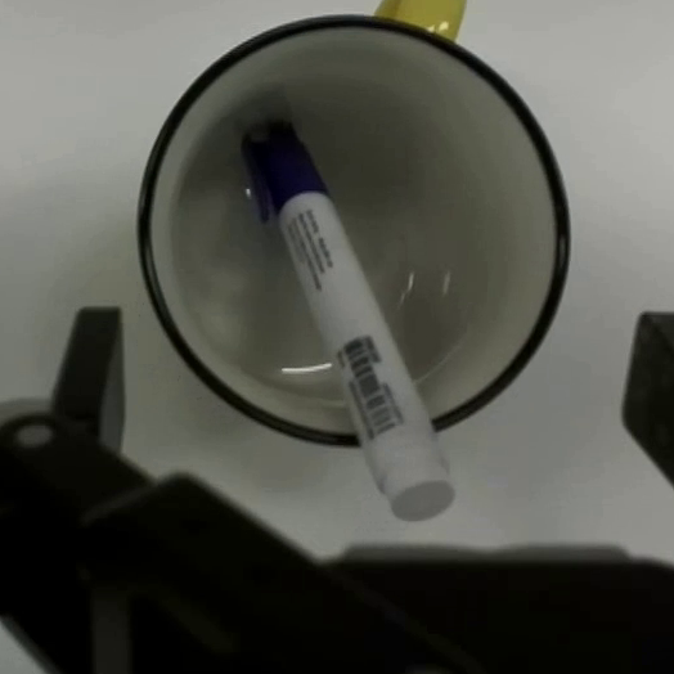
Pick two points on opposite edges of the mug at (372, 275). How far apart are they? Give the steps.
Actual size ≈ 9.4 cm
Endpoints: (263, 34), (442, 427)
Size in the image = √((442 - 263)² + (427 - 34)²) = 432 px
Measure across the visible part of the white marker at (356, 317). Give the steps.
Actual size ≈ 1.4 cm
Endpoints: (321, 333), (379, 308)
Size in the image = √((379 - 321)² + (333 - 308)²) = 63 px
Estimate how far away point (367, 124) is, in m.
0.254
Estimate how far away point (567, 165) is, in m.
0.306
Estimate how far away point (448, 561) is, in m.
0.097
